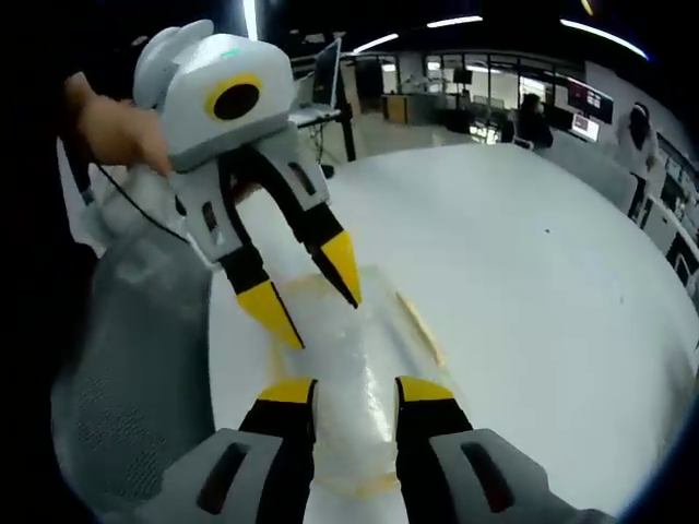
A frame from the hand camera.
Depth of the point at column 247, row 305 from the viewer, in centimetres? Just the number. 12.0
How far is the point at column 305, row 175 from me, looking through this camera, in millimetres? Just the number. 137
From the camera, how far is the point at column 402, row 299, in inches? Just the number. 10.6
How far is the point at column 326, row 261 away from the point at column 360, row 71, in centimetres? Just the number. 558.3
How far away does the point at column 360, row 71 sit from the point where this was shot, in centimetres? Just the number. 368.5
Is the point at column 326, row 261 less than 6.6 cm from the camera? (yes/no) No.
